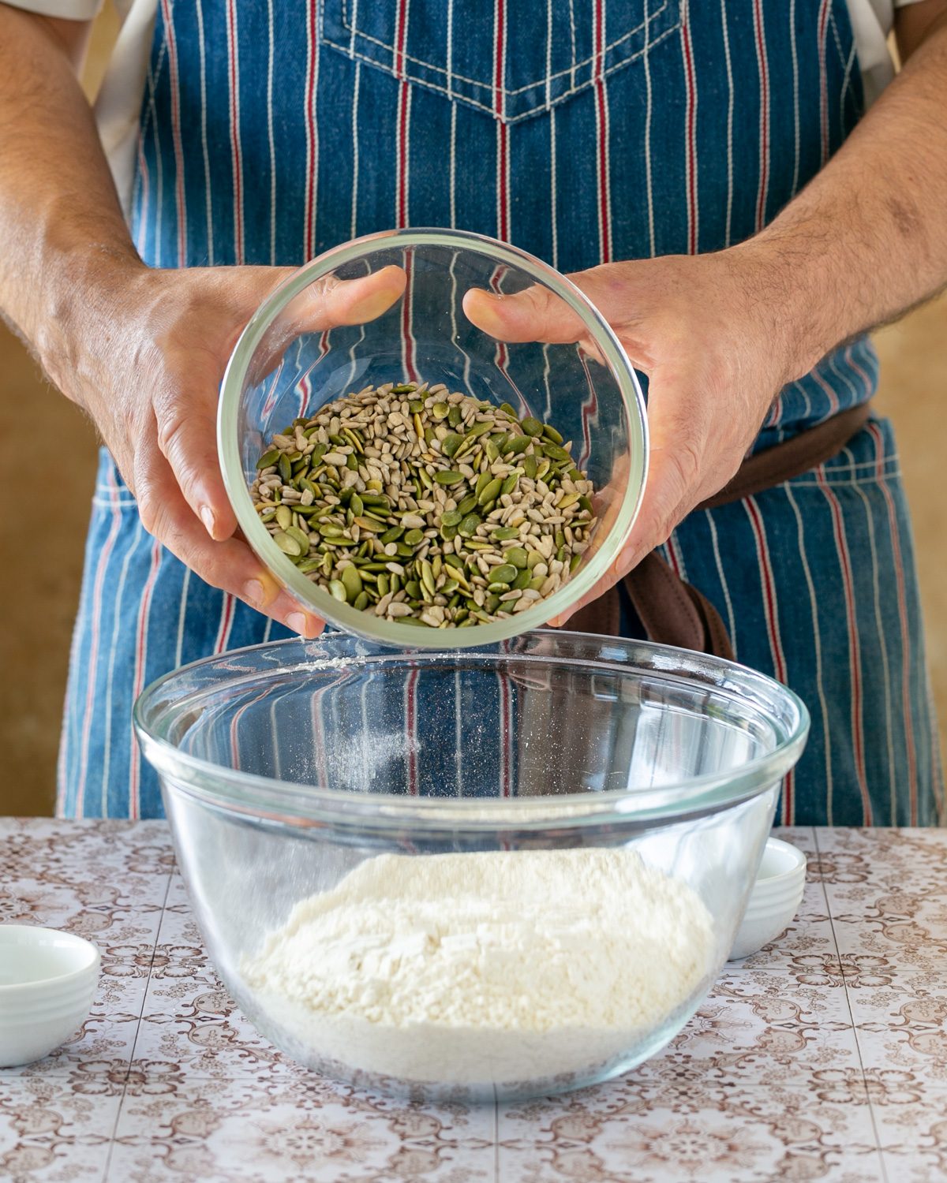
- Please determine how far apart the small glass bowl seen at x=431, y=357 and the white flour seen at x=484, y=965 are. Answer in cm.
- 24.9 centimetres.
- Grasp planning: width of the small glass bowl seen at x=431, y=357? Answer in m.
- 0.163 metres.
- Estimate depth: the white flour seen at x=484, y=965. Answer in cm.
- 77.0 centimetres.
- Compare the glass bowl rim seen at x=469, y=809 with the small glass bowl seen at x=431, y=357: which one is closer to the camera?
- The glass bowl rim.
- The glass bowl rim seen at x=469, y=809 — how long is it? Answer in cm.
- 22.6 centimetres.
